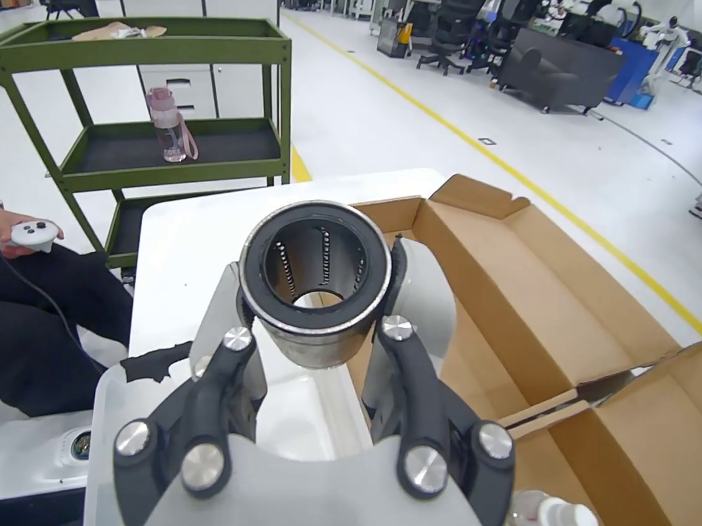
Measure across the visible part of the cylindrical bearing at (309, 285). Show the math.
True span ≈ 5.4 cm
Edges: (261, 321), (382, 233)
Span in the image = sqrt((382 - 261)^2 + (321 - 233)^2) = 150 px
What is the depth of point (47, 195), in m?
1.474
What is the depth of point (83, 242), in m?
1.275
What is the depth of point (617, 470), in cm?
24.0
